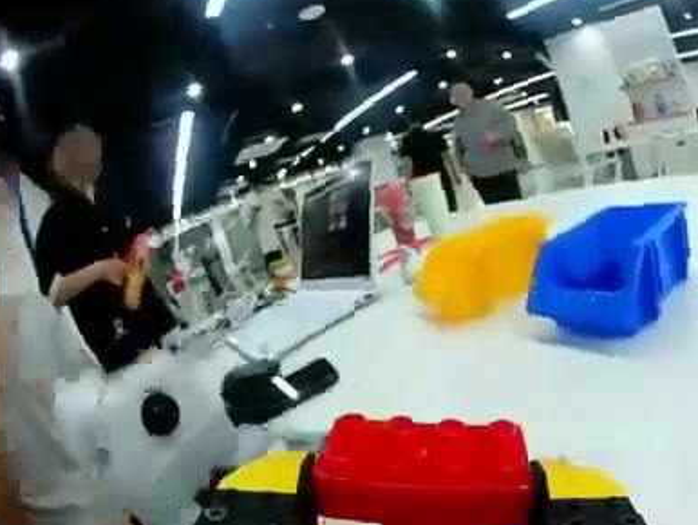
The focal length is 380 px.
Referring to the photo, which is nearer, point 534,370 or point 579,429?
point 579,429

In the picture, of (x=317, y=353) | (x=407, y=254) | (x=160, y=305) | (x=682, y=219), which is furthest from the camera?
(x=160, y=305)

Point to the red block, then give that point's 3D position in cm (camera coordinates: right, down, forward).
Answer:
(424, 478), at (1.8, 5.7, 8.7)

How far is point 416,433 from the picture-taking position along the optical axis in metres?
0.107

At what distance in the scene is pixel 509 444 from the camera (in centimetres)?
9.5

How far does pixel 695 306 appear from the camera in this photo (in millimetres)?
228

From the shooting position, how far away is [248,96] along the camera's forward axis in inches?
160.13

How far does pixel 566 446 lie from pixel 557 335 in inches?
5.82

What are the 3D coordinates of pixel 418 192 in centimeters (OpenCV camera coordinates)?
(17.5, -18.0, 95.4)

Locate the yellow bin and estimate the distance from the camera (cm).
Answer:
(483,261), 42.0 cm

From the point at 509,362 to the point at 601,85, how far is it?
16.707ft

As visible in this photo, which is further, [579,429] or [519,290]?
[519,290]

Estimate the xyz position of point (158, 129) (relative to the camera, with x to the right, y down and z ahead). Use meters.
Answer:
(-2.299, -1.544, 3.895)

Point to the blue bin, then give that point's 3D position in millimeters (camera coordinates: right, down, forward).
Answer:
(617, 265), at (295, 0, 347)

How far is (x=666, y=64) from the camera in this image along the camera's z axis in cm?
232.6

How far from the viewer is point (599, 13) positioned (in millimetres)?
3322

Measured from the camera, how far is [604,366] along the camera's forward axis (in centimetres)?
23.3

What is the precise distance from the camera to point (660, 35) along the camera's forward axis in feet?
7.450

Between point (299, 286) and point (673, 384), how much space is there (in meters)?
0.883

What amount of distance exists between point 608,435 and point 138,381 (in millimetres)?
259
